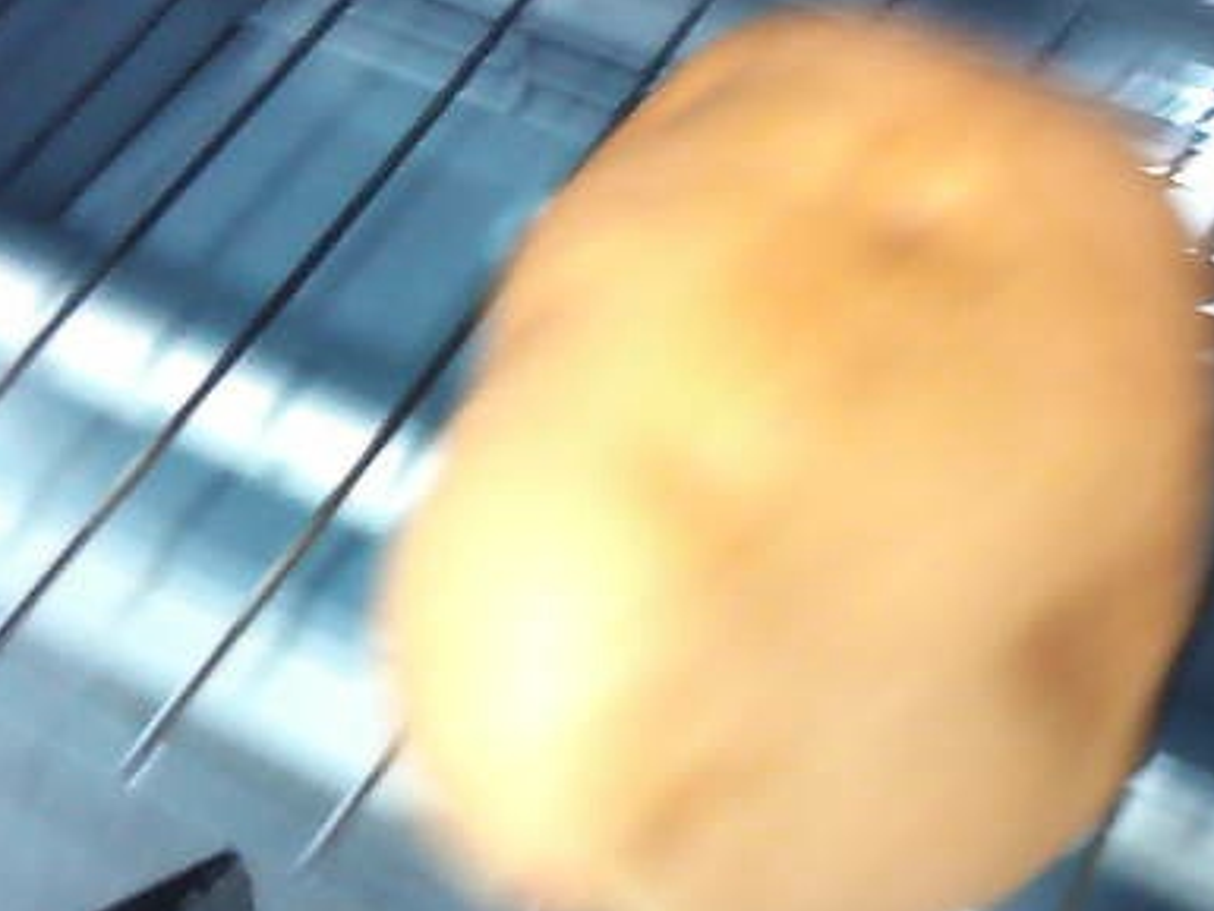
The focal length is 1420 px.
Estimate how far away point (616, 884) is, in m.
0.115
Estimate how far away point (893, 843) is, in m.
0.119
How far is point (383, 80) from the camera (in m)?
0.263
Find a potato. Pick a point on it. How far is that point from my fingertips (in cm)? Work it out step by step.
Where the fingertips would meet: at (766, 890), depth ≈ 13.4 cm
Potato: at (799, 559), depth ≈ 11.2 cm
Ahead = object depth − fingertip depth = 11.2 − 13.4 = -2.2 cm
Right of the fingertips ≈ 0.3 cm
Down from the fingertips ≈ -3.0 cm
Total distance = √(ahead² + right² + down²) = √((-2.2)² + 0.3² + (-3.0)²) = 3.7 cm
